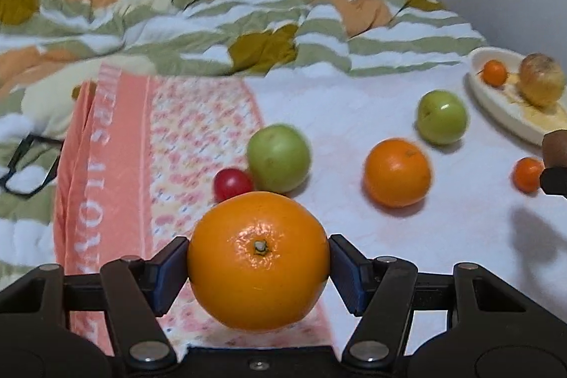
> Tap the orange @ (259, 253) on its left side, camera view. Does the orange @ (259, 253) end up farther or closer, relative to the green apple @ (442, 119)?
closer
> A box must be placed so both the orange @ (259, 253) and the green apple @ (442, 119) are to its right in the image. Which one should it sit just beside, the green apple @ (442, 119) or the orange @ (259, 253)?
the orange
